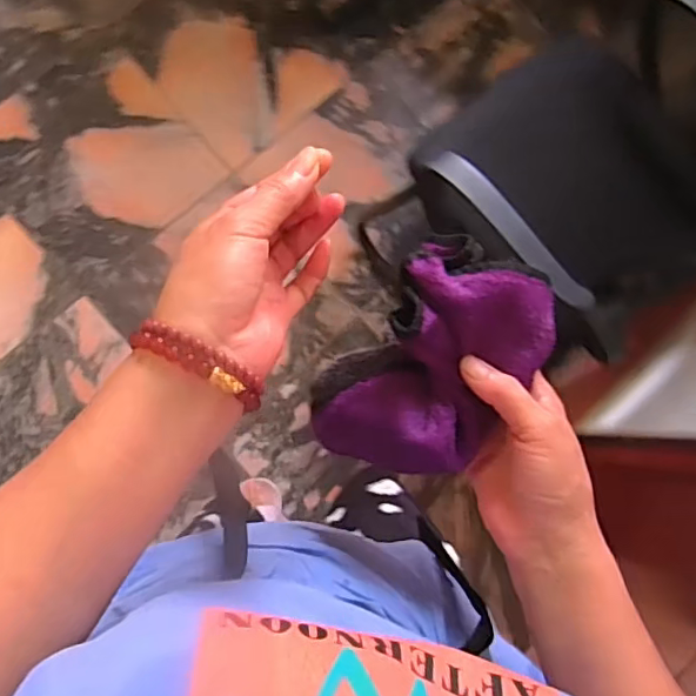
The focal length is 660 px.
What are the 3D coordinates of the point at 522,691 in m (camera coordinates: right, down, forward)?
(0.074, 0.146, 0.280)

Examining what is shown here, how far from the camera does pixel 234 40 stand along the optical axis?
4.590ft

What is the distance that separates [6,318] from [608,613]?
4.038ft

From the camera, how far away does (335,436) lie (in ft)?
1.50

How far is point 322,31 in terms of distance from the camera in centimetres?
147.4

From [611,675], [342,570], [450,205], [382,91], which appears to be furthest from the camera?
[382,91]

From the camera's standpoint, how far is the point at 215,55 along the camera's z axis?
1.40 m

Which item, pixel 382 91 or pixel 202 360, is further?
pixel 382 91

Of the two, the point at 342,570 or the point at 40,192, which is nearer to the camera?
the point at 342,570

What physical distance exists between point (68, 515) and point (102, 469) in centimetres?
2.3

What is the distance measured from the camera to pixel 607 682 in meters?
0.36

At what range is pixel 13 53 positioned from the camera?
52.44 inches

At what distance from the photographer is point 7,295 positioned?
1275mm

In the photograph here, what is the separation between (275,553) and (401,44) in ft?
4.50

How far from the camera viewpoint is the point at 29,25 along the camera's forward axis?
52.71 inches

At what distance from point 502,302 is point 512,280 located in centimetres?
1.4

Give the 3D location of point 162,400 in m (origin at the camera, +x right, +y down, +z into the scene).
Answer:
(-0.083, 0.024, 0.296)

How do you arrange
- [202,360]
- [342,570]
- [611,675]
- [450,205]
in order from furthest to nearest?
[450,205] → [342,570] → [611,675] → [202,360]

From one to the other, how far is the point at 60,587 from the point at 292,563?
181 mm

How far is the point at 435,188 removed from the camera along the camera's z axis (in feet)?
3.30

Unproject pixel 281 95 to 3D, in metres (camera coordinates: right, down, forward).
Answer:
(-0.142, -0.540, 1.423)

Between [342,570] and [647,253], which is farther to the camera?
[647,253]

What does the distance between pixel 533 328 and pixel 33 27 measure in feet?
4.46
